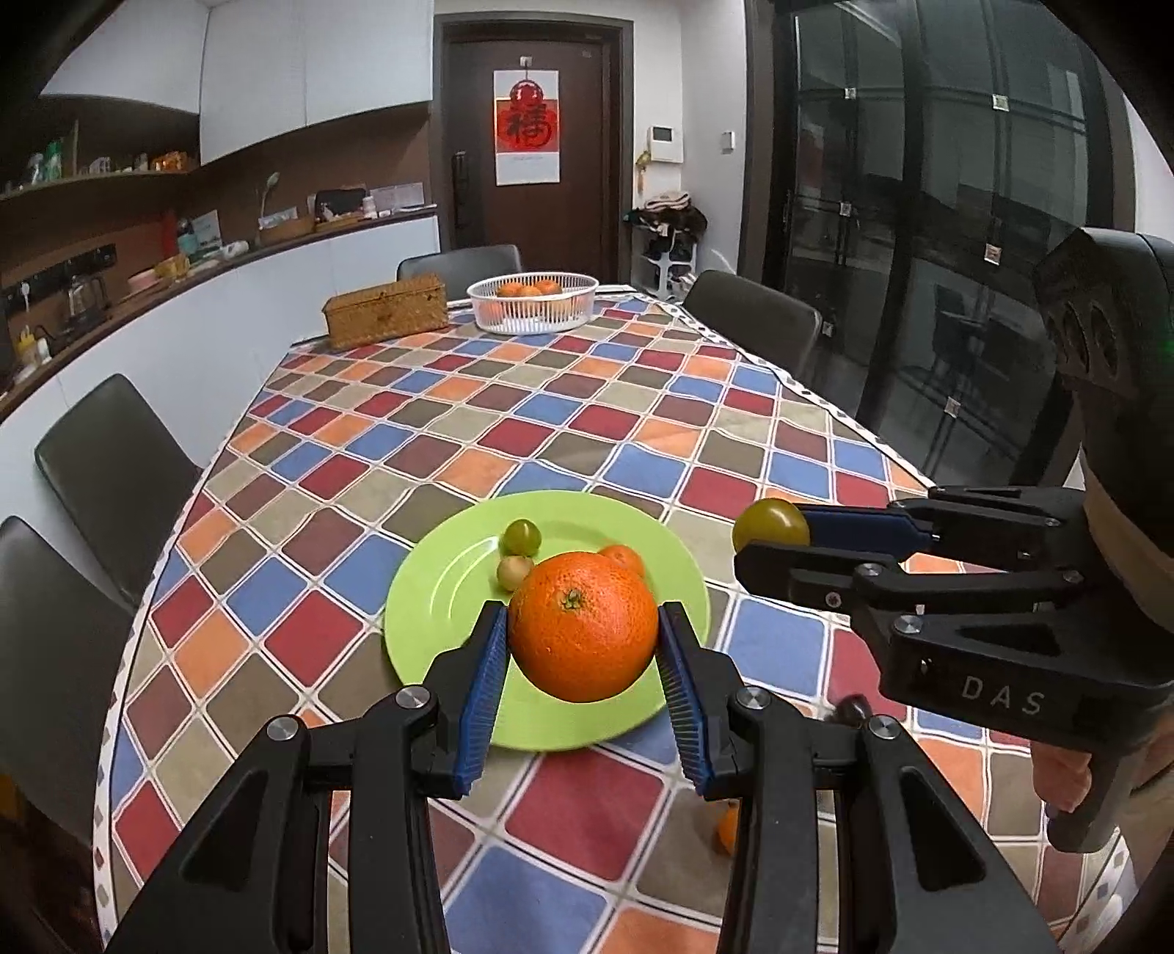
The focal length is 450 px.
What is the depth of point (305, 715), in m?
0.23
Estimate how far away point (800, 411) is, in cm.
56.0
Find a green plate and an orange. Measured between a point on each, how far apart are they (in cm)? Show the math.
Green plate: pixel (446, 577), depth: about 32.0 cm
Orange: pixel (580, 614), depth: about 10.6 cm
Difference in the image plane: about 10.4 cm
Depth difference = 32.0 - 10.6 = 21.4 cm
Total distance = sqrt(difference in the image plane^2 + depth difference^2) = sqrt(10.4^2 + 21.4^2) = 23.8 cm
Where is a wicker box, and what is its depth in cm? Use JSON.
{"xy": [409, 306], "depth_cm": 79.7}
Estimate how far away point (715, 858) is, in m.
0.17
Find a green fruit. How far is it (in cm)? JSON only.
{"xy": [772, 521], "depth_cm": 14.6}
